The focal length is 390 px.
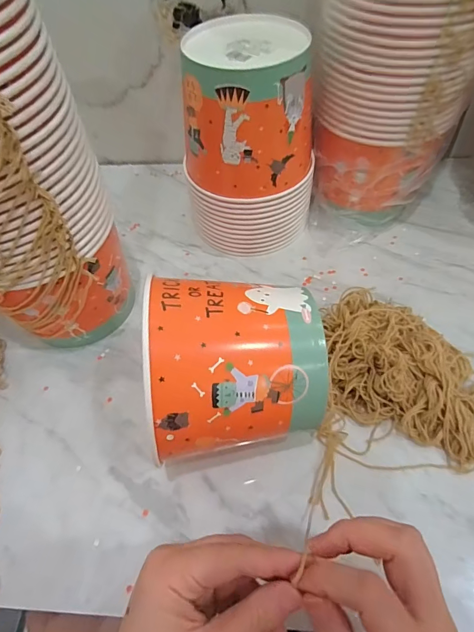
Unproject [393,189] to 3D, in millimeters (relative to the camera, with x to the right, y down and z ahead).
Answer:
(191, -155, 473)

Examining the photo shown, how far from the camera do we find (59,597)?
0.32 meters

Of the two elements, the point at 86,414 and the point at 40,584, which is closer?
the point at 40,584

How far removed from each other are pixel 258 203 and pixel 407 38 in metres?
0.20

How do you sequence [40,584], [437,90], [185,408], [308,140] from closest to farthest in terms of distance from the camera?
[185,408] → [40,584] → [437,90] → [308,140]

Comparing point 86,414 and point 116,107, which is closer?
point 86,414

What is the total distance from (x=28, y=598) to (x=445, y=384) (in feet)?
1.32

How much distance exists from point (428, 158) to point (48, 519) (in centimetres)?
55.2

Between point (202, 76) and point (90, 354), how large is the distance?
31.7 centimetres

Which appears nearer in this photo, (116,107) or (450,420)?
(450,420)

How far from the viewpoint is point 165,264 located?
52.1 cm

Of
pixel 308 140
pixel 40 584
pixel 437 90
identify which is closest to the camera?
pixel 40 584

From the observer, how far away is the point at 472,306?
1.505 feet

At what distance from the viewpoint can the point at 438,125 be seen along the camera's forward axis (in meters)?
0.41

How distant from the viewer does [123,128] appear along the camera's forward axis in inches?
23.75

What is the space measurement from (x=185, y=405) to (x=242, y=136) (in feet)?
0.91

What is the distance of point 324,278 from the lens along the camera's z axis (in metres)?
0.49

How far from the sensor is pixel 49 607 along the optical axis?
1.043ft

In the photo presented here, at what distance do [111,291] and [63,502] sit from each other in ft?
0.69

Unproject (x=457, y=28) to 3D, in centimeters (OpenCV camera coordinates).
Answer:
(19.3, -25.1, 33.8)

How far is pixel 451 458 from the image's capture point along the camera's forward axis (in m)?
0.36

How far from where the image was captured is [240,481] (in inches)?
14.27

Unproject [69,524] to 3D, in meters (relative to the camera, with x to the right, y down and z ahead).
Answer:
(-0.151, 0.188, 0.350)
